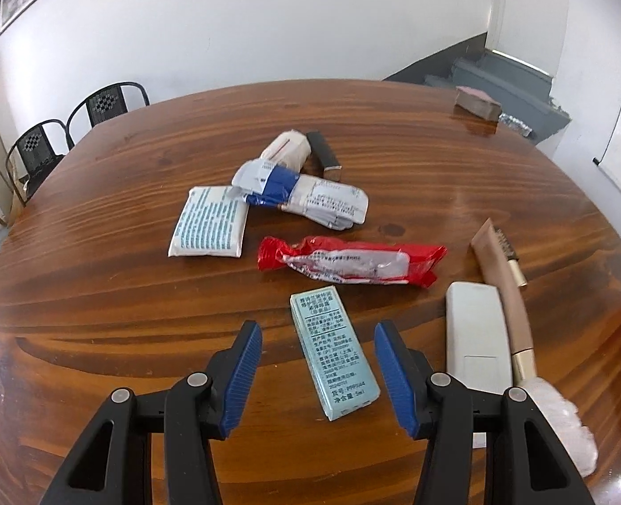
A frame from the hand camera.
farther-by the surface at (x=316, y=252) vs the pale green box seen at (x=333, y=353) ... 4 cm
camera depth of the bench seen at (x=98, y=271) ... 18 cm
true distance the bench seen at (x=98, y=271) to the pale green box seen at (x=333, y=353) ... 20 cm
the surface at (x=199, y=189) distance to camera ... 22 cm
